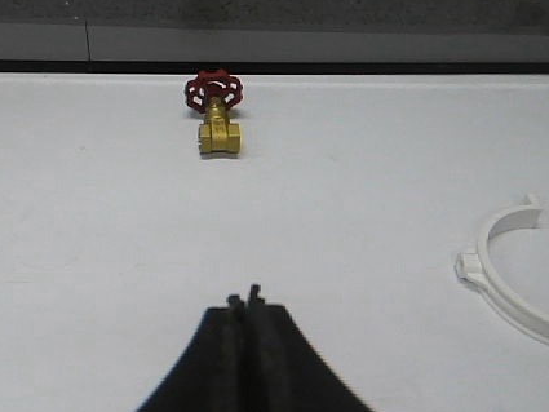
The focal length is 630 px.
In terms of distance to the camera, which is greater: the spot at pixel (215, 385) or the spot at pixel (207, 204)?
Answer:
The spot at pixel (207, 204).
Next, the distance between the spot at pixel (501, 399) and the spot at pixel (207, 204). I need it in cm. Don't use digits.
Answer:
Twenty-four centimetres.
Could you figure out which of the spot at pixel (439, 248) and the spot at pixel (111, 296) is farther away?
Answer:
The spot at pixel (439, 248).
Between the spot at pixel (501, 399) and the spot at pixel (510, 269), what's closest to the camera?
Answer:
The spot at pixel (501, 399).
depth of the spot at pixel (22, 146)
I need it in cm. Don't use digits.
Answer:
Fifty-two centimetres.
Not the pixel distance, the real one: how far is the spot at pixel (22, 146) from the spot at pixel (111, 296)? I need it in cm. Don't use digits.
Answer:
Eighteen centimetres.
